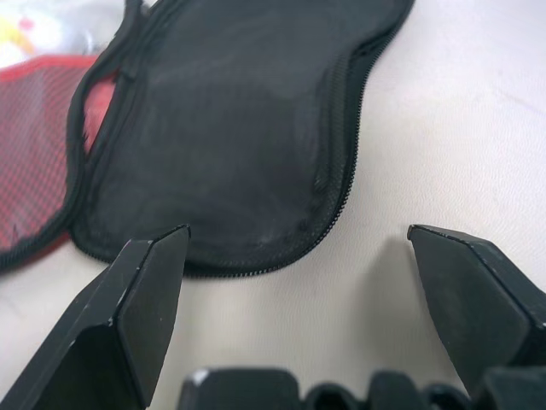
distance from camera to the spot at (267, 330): 10.5 cm
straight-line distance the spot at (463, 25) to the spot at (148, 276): 17.2 cm
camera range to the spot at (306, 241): 11.9 cm
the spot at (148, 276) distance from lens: 7.0 cm
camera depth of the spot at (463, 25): 15.4 cm
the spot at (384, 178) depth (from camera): 12.5 cm
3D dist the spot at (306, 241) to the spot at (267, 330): 3.3 cm
